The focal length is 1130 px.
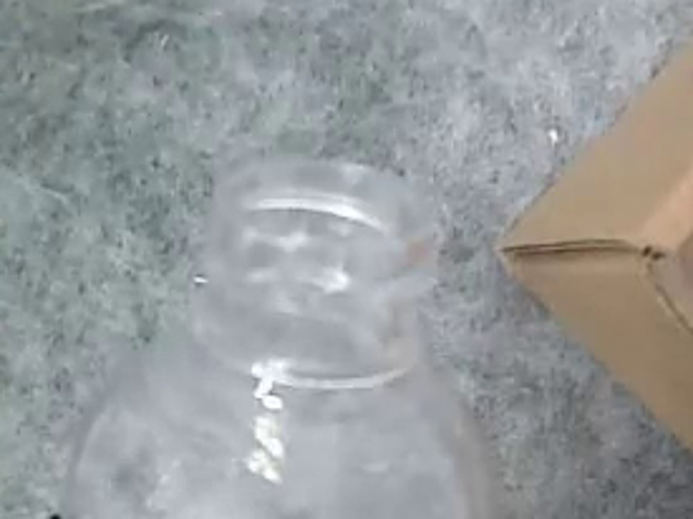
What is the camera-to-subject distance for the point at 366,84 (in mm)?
181

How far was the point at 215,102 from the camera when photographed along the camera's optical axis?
177mm

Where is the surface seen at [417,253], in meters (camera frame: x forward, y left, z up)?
(0.180, -0.011, 0.001)

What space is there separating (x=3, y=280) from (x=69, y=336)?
0.01 metres

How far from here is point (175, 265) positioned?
0.17 m

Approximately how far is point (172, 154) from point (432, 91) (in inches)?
1.64

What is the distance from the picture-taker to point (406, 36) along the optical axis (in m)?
0.18

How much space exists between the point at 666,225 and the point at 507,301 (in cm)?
5.3

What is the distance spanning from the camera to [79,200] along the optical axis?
0.17 m

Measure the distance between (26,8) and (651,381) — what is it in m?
0.11

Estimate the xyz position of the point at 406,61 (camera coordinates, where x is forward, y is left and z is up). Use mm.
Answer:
(182, -9, 30)

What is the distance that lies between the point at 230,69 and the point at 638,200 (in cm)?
6.7

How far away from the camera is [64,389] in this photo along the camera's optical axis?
0.17m

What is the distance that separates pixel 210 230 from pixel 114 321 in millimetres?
20

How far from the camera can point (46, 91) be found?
0.563 feet

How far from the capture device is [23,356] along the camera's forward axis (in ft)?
0.56

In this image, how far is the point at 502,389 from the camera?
185 mm

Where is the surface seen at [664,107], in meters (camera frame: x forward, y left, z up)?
(0.170, -0.045, 0.021)
